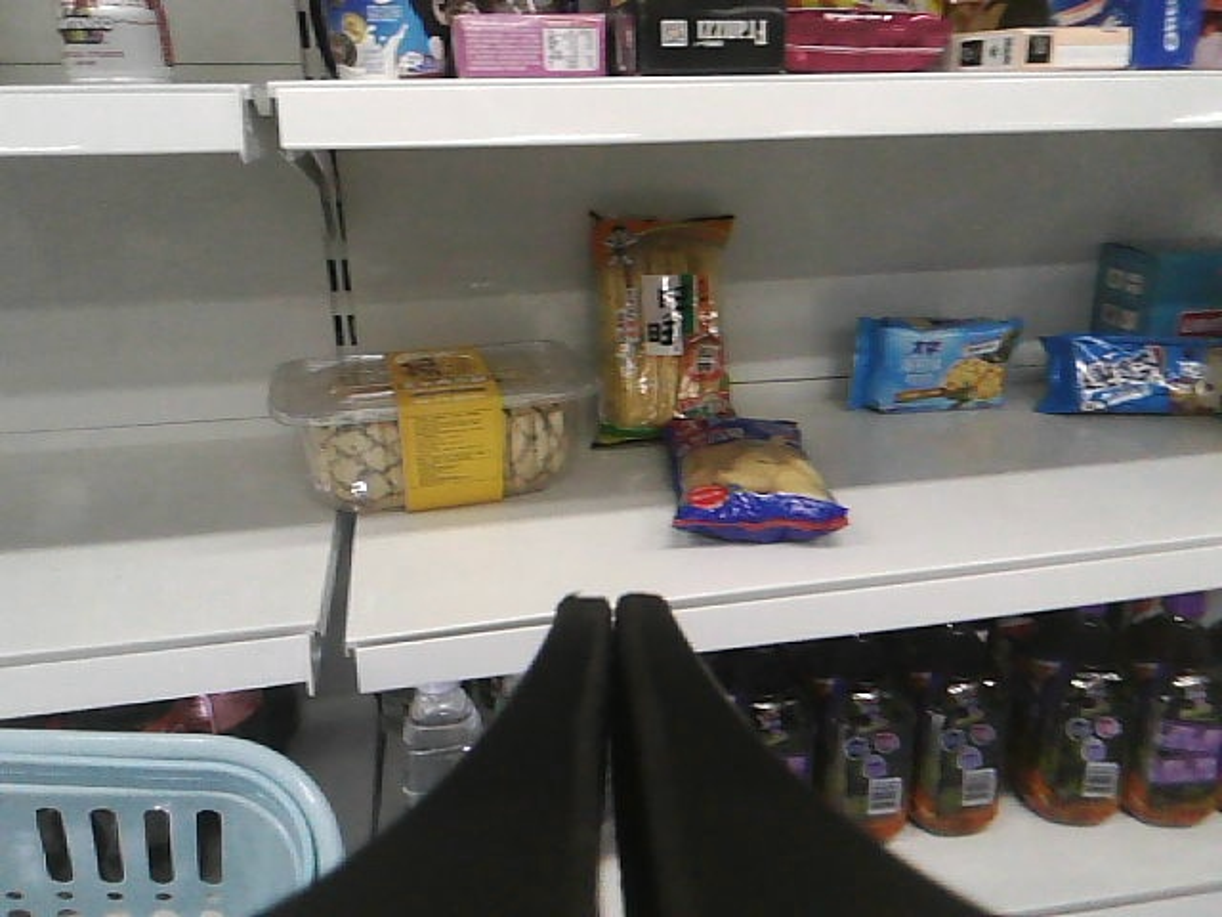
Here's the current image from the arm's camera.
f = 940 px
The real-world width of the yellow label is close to 7 cm.
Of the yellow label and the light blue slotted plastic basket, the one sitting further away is the yellow label.
